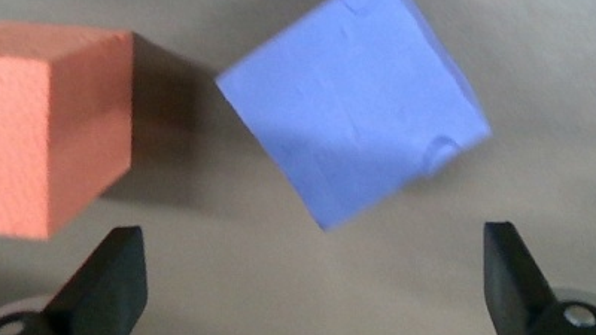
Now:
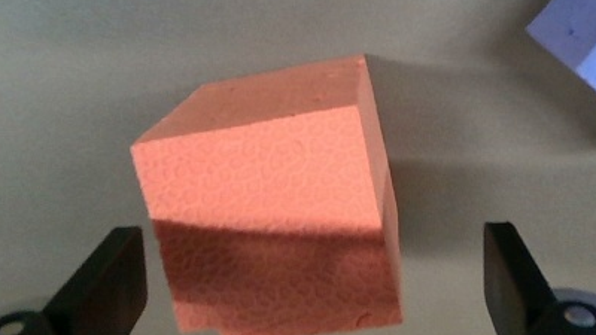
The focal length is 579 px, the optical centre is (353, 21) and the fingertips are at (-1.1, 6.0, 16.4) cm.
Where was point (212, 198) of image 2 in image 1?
out of view
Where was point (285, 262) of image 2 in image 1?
out of view
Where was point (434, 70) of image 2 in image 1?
[187, 62]
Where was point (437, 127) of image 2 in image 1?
[178, 108]
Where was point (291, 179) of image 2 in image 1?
out of view
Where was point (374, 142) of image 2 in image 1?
[92, 99]
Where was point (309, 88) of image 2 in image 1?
[47, 42]
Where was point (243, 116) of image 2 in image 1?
out of view
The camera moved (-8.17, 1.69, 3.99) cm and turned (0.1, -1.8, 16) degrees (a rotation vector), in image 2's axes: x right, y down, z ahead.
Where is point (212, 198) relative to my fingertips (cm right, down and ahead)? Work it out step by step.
Match in image 1: out of view, so can't triangulate
Depth ≈ 14.4 cm
Right of the camera = (x − centre x) × depth ÷ focal length = (212 − 353) × 14.4 ÷ 579 = -3.5 cm
Down from the camera = (y − centre y) × depth ÷ focal length = (198 − 21) × 14.4 ÷ 579 = 4.4 cm
Offset = (right, down, depth) − fingertips = (-3.5, 4.4, 14.4) − (-1.1, 6.0, 16.4) = (-2.4, -1.6, -2.0) cm
Between the fingers? maybe
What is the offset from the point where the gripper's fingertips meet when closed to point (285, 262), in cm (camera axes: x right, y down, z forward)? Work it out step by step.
Match in image 1: out of view, so can't triangulate
Depth ≈ 14.5 cm
Right of the camera = (x − centre x) × depth ÷ focal length = (285 − 353) × 14.5 ÷ 579 = -1.7 cm
Down from the camera = (y − centre y) × depth ÷ focal length = (262 − 21) × 14.5 ÷ 579 = 6.0 cm
Offset = (right, down, depth) − fingertips = (-1.7, 6.0, 14.5) − (-1.1, 6.0, 16.4) = (-0.6, 0.0, -1.9) cm
Between the fingers? yes
